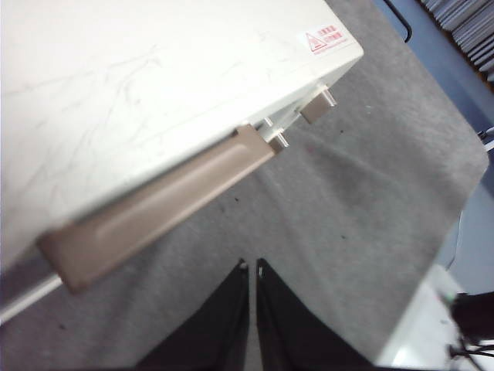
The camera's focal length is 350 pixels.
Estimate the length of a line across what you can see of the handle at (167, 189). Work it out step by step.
Real size ≈ 13.4 cm
Edge pixels: (53, 268), (254, 129)
Apparent size = √((254 - 53)² + (268 - 129)²) = 244 px
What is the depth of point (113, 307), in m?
0.318
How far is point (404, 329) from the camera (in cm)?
46.7
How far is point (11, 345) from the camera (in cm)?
27.4
